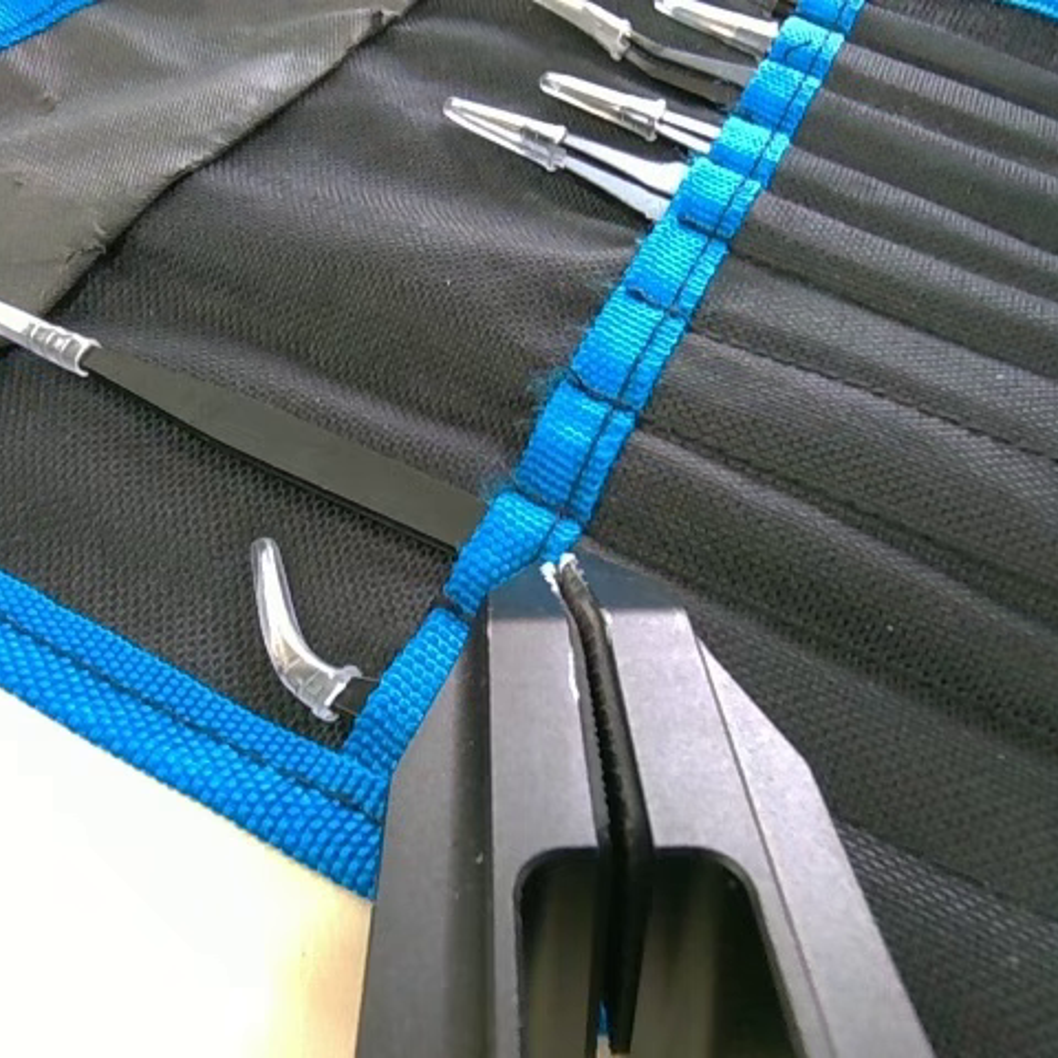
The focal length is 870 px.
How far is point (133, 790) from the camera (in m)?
0.09
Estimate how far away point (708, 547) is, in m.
0.11
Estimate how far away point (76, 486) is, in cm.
11.2
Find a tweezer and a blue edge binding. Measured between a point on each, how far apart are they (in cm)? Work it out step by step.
Tweezer: at (644, 186), depth: about 14.8 cm
Blue edge binding: at (303, 794), depth: about 8.9 cm
Offset across the image: about 9.8 cm
Depth offset = 14.8 - 8.9 = 5.9 cm
Distance = sqrt(offset across the image^2 + depth offset^2) = sqrt(9.8^2 + 5.9^2) = 11.4 cm
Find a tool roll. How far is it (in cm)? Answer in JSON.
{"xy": [860, 397], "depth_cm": 12.1}
